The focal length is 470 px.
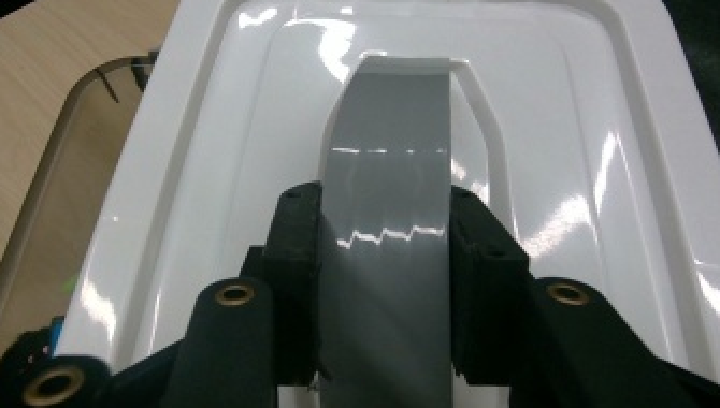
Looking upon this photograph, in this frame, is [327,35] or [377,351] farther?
[327,35]

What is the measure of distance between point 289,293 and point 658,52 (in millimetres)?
146

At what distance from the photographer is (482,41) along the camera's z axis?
162 mm

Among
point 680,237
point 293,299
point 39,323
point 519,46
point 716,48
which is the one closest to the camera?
point 293,299

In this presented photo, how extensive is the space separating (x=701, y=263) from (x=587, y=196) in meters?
0.033

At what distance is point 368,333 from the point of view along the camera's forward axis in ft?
0.261

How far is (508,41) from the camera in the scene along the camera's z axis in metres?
0.163

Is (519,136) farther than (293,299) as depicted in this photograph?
Yes

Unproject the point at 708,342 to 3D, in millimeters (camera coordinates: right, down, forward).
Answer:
(70, 28, 98)

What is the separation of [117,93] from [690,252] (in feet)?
1.063

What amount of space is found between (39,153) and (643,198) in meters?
0.455

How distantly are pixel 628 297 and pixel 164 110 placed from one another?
0.454 feet

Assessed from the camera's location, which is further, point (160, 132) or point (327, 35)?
point (327, 35)

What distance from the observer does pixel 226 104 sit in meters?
0.157

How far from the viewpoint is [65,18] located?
1.593 ft

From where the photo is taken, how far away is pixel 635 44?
15.3cm

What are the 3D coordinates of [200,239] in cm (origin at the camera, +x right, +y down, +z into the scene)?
(-4.4, 1.0, 12.8)

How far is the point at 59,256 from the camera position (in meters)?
0.348

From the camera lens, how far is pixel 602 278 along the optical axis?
0.115 meters

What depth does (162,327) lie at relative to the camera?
0.117 metres

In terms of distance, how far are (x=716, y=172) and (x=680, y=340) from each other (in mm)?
49

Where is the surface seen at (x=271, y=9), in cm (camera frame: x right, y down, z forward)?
(-3.3, -7.2, 16.9)

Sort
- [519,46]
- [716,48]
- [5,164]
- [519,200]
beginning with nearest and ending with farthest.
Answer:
[519,200], [519,46], [5,164], [716,48]
